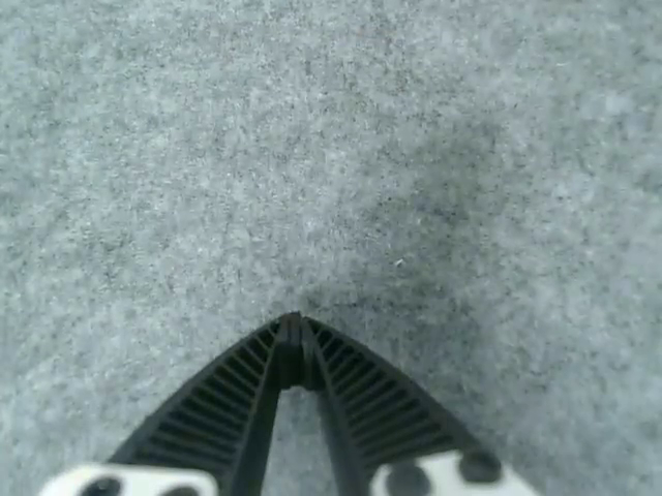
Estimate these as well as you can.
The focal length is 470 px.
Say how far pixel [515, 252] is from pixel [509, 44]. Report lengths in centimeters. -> 8.7
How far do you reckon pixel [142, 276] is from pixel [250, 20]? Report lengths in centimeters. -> 11.1
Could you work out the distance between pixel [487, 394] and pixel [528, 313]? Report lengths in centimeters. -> 3.0
